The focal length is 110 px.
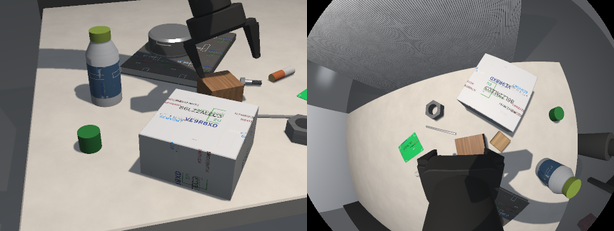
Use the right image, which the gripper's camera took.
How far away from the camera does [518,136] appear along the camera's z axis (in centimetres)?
19.4

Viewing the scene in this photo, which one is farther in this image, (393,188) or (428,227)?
(393,188)

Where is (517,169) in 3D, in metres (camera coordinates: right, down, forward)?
(0.121, 0.114, 0.182)

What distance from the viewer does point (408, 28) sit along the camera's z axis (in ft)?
1.13

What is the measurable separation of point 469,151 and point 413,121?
0.587ft

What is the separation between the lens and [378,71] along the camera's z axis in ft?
1.97

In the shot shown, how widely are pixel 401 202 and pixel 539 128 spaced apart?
0.48 meters

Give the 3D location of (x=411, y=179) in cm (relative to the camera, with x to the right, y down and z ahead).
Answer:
(-14.0, 18.6, 24.8)

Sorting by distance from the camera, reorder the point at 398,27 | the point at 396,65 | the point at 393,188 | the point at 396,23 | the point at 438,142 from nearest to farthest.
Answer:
the point at 438,142, the point at 393,188, the point at 396,23, the point at 398,27, the point at 396,65

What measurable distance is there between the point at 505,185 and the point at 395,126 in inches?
13.42

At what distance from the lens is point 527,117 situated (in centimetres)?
19.3

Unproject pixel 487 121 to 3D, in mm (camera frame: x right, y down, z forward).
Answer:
(57, 14, 217)

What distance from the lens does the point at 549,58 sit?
81.6cm

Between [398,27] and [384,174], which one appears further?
[398,27]

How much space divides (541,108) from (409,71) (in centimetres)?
83.3

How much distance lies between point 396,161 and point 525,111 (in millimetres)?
378

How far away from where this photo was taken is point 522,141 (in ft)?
0.62

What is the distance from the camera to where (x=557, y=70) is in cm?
17.9

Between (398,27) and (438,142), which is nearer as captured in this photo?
(438,142)

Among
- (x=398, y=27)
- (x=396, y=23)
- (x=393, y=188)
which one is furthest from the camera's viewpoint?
(x=398, y=27)

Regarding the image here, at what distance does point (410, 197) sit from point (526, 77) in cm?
43.7

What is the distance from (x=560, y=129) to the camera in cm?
16.4

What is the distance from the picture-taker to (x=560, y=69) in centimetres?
17.6
